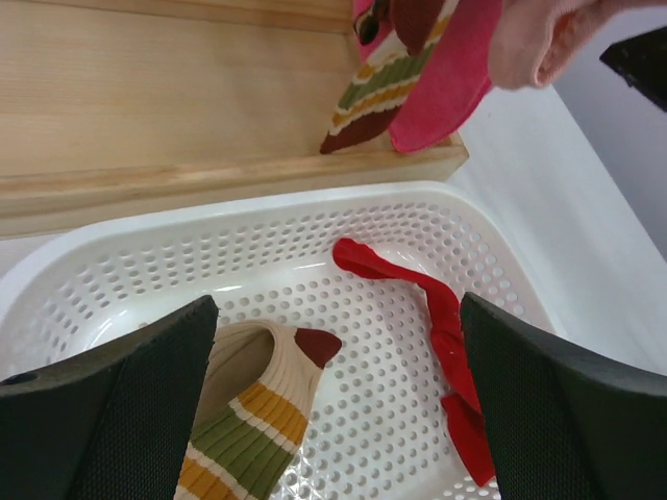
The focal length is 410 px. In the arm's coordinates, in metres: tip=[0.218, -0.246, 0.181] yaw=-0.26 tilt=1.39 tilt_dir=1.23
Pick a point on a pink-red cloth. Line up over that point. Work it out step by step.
Pink-red cloth: at (352, 255)
Spot straight below the gripper: (252, 374)
Gap right in the image ~ 0.069 m
Gap up in the image ~ 0.097 m
Image right, in the arm's axes = (cos(yaw), sin(yaw)) = (cos(-0.26), sin(-0.26)) = (0.966, -0.257)
Image up, in the arm's axes = (-sin(yaw), cos(yaw)) = (0.257, 0.966)
Move = gap right * image right + gap up * image up = 0.069 * (0.966, -0.257) + 0.097 * (0.257, 0.966) = (0.092, 0.076) m
New position = tip + move = (0.218, -0.246) + (0.092, 0.076) = (0.310, -0.170) m
Length of the move = sqrt(0.092**2 + 0.076**2) = 0.119 m
Lined up to begin with (within 0.02 m)? 0.119 >= 0.02, so no
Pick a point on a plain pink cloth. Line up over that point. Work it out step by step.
Plain pink cloth: at (454, 82)
Spot straight below the gripper: (252, 374)
Gap right in the image ~ 0.117 m
Gap up in the image ~ 0.215 m
Image right, in the arm's axes = (cos(yaw), sin(yaw)) = (cos(-0.26), sin(-0.26)) = (0.966, -0.257)
Image up, in the arm's axes = (-sin(yaw), cos(yaw)) = (0.257, 0.966)
Move = gap right * image right + gap up * image up = 0.117 * (0.966, -0.257) + 0.215 * (0.257, 0.966) = (0.168, 0.178) m
New position = tip + move = (0.218, -0.246) + (0.168, 0.178) = (0.386, -0.068) m
Length of the move = sqrt(0.168**2 + 0.178**2) = 0.245 m
Lined up to begin with (within 0.02 m)? 0.245 >= 0.02, so no
